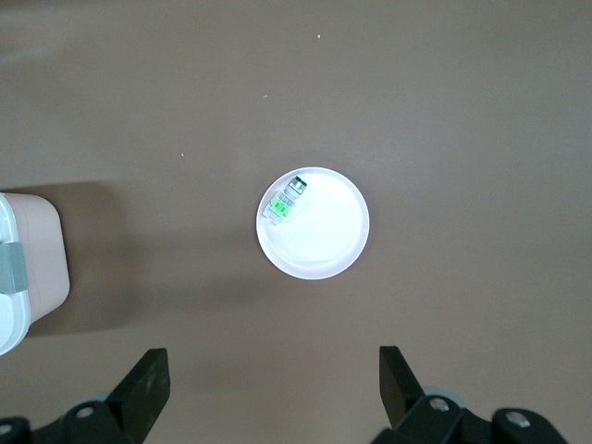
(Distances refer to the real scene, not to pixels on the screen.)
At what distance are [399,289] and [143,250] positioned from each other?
0.442 metres

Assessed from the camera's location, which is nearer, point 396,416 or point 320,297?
point 396,416

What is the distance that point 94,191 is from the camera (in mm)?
603

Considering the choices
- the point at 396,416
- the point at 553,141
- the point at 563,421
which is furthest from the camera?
the point at 563,421

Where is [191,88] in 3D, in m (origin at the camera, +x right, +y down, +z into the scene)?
(-0.175, -0.223, 0.587)

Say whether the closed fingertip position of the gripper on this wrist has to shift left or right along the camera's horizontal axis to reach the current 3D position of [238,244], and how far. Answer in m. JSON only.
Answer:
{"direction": "left", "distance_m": 0.091}

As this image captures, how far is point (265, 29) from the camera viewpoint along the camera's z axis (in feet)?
1.897

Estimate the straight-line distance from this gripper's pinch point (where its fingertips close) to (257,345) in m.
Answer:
0.488

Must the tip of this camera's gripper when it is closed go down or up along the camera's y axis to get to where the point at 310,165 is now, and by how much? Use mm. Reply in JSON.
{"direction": "up", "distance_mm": 157}

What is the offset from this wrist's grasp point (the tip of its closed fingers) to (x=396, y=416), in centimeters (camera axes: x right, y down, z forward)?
(4.5, 0.8, -4.0)

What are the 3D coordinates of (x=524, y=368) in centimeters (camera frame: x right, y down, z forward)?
(39.8, 25.5, 62.3)

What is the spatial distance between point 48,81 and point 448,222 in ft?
2.319

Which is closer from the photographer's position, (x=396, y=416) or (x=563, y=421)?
(x=396, y=416)

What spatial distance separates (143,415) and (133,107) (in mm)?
577

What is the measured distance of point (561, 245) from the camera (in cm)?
60.4

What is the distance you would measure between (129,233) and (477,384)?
2.172ft

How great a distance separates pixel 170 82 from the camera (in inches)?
23.10

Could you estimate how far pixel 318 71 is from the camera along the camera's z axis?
583 mm

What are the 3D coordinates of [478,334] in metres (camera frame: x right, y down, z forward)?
(0.314, 0.193, 0.618)

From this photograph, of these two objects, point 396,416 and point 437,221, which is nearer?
point 396,416

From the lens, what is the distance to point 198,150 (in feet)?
1.954

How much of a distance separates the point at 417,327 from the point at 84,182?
2.039ft

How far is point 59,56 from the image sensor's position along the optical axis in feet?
1.918

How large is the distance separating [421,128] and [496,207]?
185 millimetres

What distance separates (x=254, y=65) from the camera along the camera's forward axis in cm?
58.3

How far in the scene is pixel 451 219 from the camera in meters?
0.602

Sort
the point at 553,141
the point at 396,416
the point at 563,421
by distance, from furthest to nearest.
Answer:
1. the point at 563,421
2. the point at 553,141
3. the point at 396,416
